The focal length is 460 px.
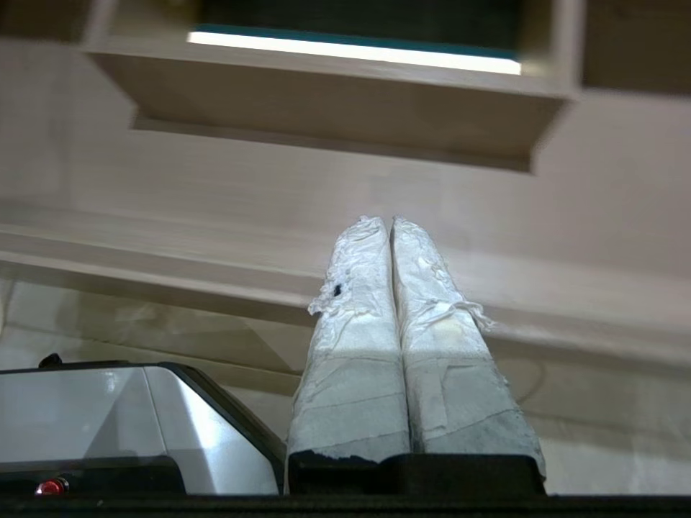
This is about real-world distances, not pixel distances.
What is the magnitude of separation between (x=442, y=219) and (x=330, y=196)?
0.399 feet

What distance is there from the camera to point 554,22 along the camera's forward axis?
388 mm

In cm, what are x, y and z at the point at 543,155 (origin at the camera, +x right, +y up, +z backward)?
(21.2, 11.1, -49.3)

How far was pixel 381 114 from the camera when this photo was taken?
0.448m

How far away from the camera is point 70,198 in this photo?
529 mm

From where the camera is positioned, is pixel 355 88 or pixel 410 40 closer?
pixel 355 88

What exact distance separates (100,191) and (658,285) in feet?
1.976

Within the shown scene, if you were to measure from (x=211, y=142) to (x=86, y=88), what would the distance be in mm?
177

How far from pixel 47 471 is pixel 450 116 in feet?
1.764

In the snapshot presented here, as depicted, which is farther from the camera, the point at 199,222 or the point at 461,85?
the point at 199,222

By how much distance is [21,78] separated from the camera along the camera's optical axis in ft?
1.861

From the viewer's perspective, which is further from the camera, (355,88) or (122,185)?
(122,185)

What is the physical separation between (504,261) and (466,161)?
0.378ft

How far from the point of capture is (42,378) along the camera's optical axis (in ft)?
1.627

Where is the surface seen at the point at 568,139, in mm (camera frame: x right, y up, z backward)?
(240, 129, -495)

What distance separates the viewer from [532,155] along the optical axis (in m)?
0.492

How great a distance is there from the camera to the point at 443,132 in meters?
0.461

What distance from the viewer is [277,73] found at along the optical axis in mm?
405

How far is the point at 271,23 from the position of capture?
557 millimetres

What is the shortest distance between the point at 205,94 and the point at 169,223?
14.4 centimetres

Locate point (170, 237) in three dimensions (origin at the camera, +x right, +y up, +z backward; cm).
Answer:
(-19.0, 2.4, -50.5)
